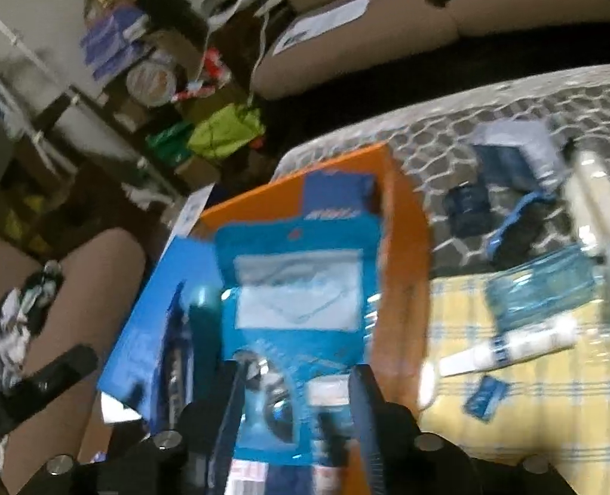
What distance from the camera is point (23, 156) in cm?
84.5

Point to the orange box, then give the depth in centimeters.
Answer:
(399, 237), 24.0 centimeters

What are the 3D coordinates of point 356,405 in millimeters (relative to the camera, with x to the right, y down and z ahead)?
(16, 48, 105)

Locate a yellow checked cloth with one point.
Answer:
[602, 476]

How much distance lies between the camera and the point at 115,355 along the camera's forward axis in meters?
0.279

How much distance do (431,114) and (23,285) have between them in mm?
1073

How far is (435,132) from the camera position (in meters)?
0.427

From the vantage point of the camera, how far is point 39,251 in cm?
104.5

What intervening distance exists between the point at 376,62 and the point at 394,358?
2.843ft

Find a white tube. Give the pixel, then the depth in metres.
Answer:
[512,351], 0.215 metres

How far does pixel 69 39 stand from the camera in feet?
4.331

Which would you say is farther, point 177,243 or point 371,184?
point 177,243

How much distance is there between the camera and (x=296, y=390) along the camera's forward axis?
0.671 ft

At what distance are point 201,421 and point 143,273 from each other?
0.845 metres

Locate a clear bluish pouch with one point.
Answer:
(542,285)

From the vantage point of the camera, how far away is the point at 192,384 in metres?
0.235

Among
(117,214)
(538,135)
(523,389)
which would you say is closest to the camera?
(523,389)

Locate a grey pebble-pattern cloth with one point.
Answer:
(602, 106)

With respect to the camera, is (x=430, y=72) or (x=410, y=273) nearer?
(x=410, y=273)

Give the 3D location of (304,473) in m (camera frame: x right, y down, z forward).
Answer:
(0.000, 0.123, 0.174)

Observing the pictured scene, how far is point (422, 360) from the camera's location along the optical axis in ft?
0.829

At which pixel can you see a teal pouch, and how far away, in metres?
(297, 285), 0.237 metres

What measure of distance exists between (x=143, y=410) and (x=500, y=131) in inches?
14.66
